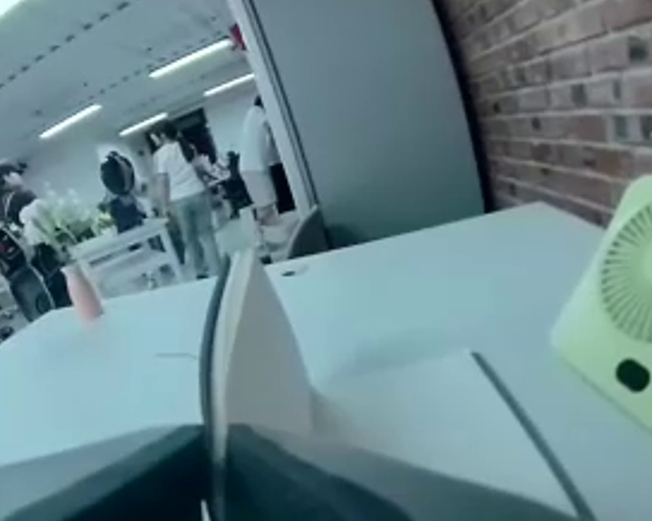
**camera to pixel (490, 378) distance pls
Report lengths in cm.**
About 30.3 cm

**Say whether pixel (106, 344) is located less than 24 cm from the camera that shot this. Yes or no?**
No

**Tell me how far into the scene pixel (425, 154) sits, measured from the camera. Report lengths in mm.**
About 1064 mm

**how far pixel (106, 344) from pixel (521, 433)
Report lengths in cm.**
About 60.1 cm

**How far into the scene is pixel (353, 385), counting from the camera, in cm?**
About 32.9 cm

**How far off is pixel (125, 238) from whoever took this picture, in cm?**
About 185.6 cm

